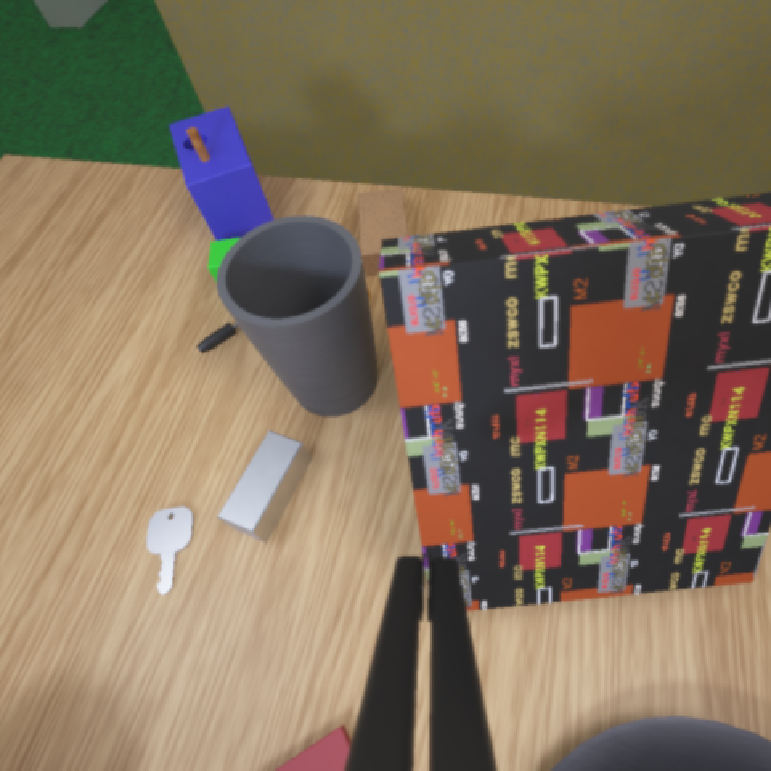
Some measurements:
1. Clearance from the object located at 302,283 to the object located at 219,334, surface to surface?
5 centimetres
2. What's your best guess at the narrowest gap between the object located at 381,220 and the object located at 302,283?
6 centimetres
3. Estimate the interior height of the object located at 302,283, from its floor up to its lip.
10 centimetres
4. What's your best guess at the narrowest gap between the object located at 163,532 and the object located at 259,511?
2 centimetres
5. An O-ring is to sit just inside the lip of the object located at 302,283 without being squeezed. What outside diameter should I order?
6 centimetres
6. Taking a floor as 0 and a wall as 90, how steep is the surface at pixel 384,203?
0°
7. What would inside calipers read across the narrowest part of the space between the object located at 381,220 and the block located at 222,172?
7 centimetres
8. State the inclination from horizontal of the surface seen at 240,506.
0°
